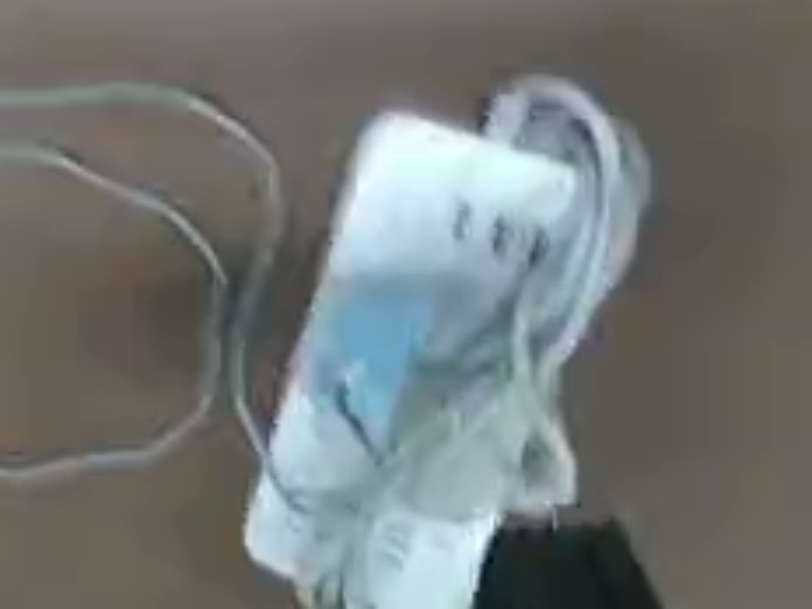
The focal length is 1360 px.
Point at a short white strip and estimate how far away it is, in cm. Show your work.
Pixel: (362, 519)
Edges: (308, 310), (556, 383)
Size in pixels = √((556 − 308)² + (383 − 310)²) = 259 px
Real size ≈ 9.0 cm
Depth = focal length × real size ÷ size in pixels = 1360 × 9.0 ÷ 259 = 47.3 cm
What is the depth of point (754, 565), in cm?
54.8
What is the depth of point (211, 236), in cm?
50.7
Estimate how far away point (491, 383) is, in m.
0.46
